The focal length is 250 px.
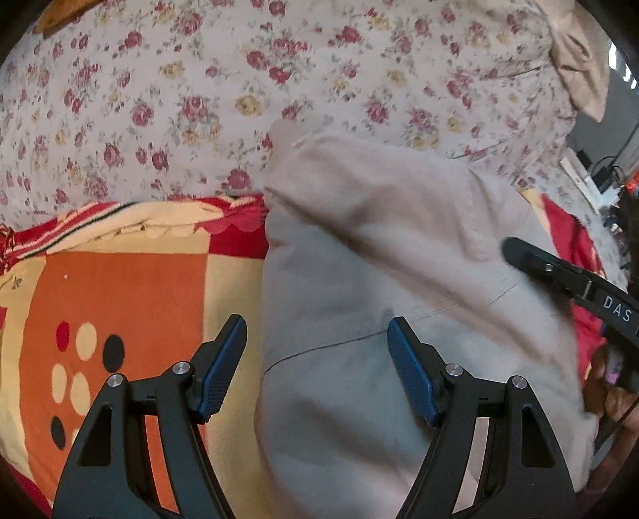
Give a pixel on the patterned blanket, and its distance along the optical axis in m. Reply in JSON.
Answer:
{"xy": [120, 300], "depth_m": 0.178}

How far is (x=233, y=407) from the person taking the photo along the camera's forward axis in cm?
14.7

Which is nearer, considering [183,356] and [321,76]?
[183,356]

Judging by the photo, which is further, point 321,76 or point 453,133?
point 453,133

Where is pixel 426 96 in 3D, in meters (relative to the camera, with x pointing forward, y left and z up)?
(0.240, -0.141, 0.211)

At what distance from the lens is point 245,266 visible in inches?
8.75

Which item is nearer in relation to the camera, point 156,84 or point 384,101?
point 156,84

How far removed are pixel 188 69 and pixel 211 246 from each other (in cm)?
19.9

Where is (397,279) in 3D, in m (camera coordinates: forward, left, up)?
(0.141, -0.049, -0.011)

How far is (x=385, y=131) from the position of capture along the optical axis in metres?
0.250

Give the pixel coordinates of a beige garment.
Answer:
(380, 260)

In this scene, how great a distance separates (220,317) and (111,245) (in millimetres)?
174

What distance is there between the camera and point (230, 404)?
14.8 centimetres

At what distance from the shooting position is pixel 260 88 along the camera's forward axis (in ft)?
0.662

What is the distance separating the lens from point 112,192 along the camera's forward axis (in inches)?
8.32

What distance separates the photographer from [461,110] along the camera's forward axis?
253 mm

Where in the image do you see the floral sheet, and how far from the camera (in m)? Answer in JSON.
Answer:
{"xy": [200, 100], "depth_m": 0.192}

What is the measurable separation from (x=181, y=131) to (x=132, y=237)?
0.130m

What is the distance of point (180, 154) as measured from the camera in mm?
215

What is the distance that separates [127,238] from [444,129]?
0.417 meters
